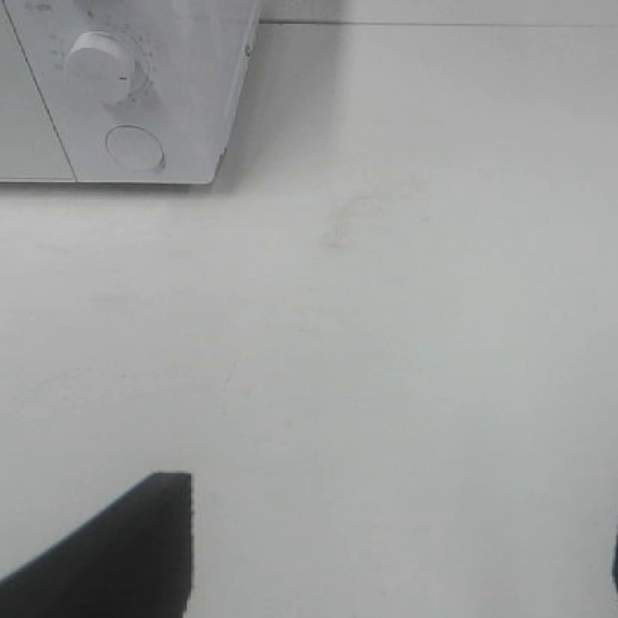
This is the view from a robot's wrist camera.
> Would you mind estimating how wide the button at (135, 148) is? Report lengths in mm.
35 mm
> How far apart, point to point, are the microwave at (52, 90) and the knob at (102, 67)? Report lengths in mm.
51 mm
> What's the distance to the knob at (102, 67) from the camera position? Report lengths in mm.
426 mm
> Depth of the button at (135, 148) from the viewer? Report lengths in mm.
488 mm
